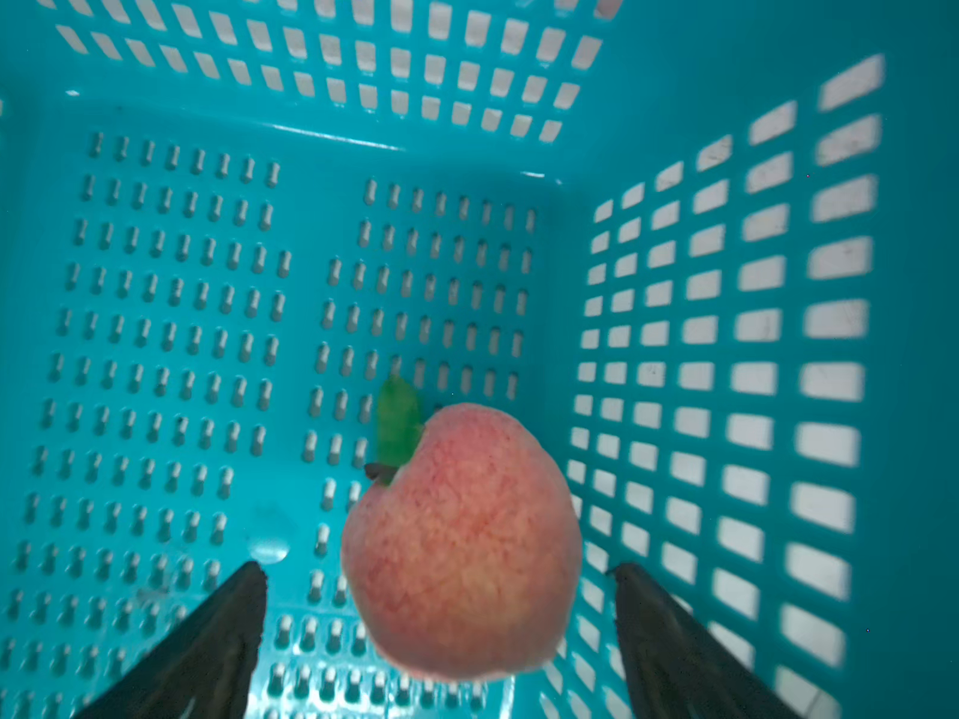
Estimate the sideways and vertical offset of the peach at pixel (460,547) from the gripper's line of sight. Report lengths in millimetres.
I'd say 5 mm right and 13 mm up.
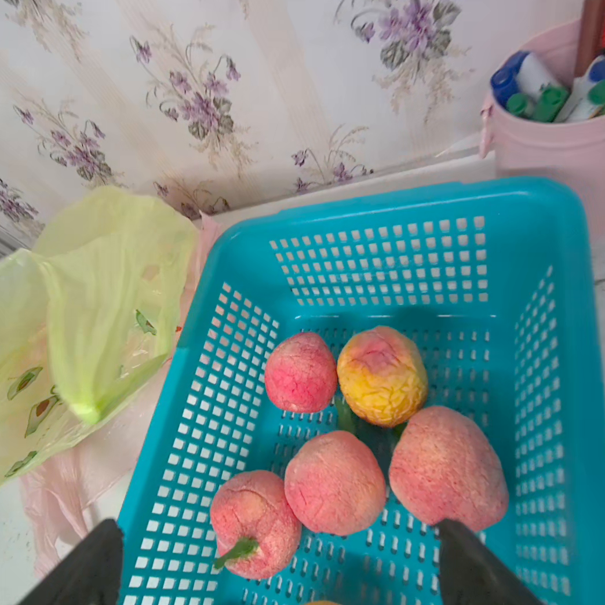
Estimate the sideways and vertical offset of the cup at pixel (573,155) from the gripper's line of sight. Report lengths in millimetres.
I'd say 187 mm right and 65 mm up.
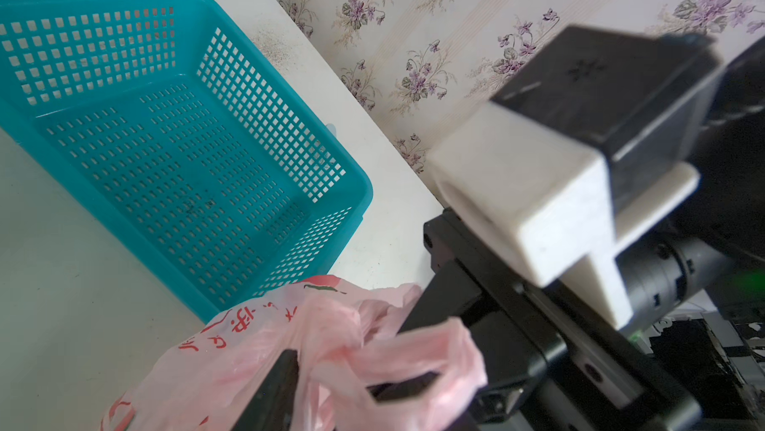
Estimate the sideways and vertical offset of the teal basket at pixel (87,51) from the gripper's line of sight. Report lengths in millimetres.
I'd say 284 mm left and 84 mm up.
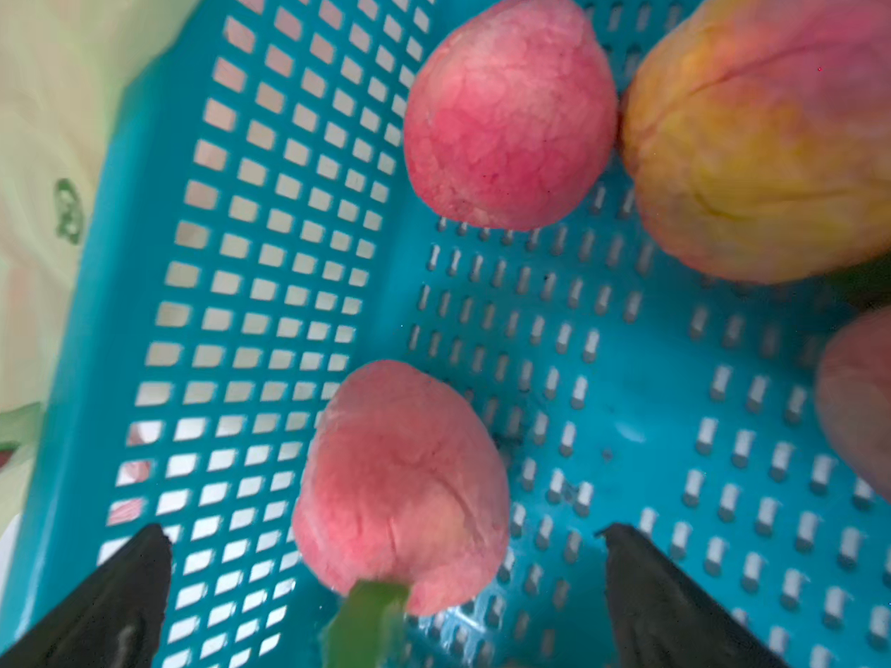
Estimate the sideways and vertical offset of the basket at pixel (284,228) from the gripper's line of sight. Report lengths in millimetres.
I'd say 32 mm left and 34 mm up.
